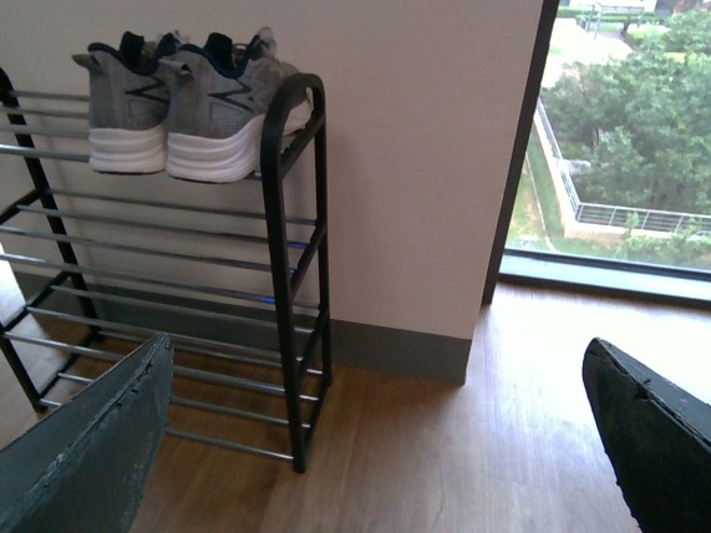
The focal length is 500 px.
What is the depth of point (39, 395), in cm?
88.4
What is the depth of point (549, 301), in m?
1.109
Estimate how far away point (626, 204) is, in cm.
110.7
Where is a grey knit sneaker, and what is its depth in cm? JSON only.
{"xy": [226, 84], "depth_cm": 44.8}
